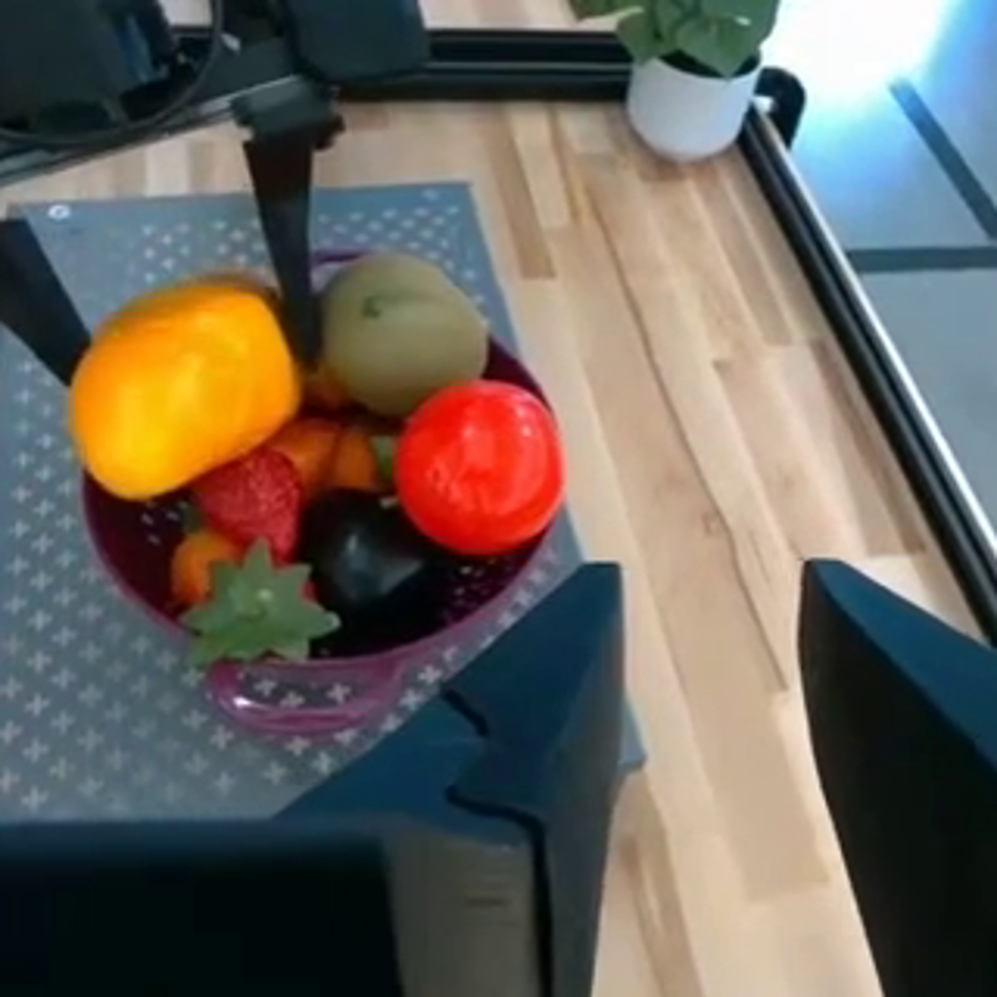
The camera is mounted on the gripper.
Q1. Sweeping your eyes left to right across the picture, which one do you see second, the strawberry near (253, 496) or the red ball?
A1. the red ball

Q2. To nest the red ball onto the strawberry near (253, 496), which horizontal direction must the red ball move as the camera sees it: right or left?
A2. left

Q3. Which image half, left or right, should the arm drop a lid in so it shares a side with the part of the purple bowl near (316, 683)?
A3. left

